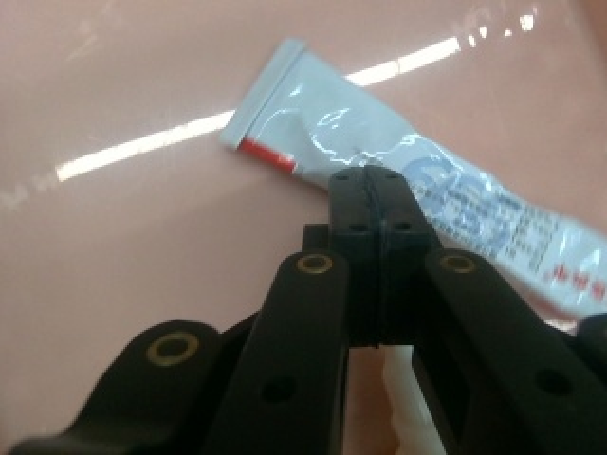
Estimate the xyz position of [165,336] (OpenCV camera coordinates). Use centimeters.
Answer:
(-2.1, 1.7, 6.4)

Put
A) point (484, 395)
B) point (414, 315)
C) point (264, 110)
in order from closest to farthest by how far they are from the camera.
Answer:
point (484, 395) < point (414, 315) < point (264, 110)

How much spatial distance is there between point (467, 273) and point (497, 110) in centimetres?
6.9

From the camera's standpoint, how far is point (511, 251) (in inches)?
3.83

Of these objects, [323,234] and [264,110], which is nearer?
[323,234]

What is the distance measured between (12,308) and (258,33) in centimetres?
10.1

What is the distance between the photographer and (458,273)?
0.071 m

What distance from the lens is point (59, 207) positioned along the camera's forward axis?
4.69 inches

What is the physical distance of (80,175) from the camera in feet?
0.393

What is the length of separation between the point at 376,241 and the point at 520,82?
79mm

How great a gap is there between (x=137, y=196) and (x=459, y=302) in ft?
0.303

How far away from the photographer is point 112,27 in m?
0.122

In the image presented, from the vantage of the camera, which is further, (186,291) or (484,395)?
(186,291)

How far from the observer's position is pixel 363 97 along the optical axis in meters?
0.105

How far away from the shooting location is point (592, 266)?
0.093 m

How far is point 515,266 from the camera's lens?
0.098 m

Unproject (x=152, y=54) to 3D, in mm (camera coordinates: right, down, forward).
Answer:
(-43, -50, 121)

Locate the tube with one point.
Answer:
(471, 222)
